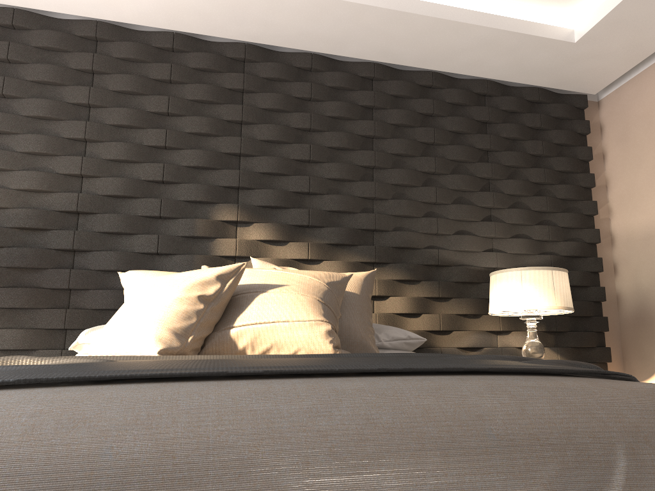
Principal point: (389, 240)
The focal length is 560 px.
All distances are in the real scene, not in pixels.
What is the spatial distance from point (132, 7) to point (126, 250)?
131 cm

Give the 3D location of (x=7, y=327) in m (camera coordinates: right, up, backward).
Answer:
(-1.85, -0.42, -2.72)

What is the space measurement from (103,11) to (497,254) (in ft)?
8.74

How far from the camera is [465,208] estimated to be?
357 centimetres

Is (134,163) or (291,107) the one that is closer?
(134,163)

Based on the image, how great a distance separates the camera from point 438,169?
3576 mm

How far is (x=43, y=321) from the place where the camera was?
9.07 feet

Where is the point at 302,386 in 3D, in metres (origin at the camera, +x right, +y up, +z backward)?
(-0.17, -0.29, -1.11)

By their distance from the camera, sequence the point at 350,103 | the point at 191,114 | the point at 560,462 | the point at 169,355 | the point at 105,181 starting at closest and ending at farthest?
1. the point at 560,462
2. the point at 169,355
3. the point at 105,181
4. the point at 191,114
5. the point at 350,103

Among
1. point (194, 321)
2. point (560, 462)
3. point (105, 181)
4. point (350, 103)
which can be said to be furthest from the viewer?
point (350, 103)

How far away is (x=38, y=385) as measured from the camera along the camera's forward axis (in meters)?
1.09

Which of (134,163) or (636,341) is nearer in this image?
(134,163)

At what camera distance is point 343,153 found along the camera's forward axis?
3443 mm

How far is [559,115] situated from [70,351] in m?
3.33

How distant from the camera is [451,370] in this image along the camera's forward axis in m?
1.30

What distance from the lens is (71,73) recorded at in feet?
9.97

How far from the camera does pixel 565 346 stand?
3.62 m

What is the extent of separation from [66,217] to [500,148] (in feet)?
8.56

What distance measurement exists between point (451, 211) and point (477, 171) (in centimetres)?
35

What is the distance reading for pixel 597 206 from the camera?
3889 mm

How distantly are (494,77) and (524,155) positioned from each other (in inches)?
22.4

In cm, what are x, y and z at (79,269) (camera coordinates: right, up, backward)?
(-157, -15, -285)

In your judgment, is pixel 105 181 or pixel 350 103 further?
pixel 350 103
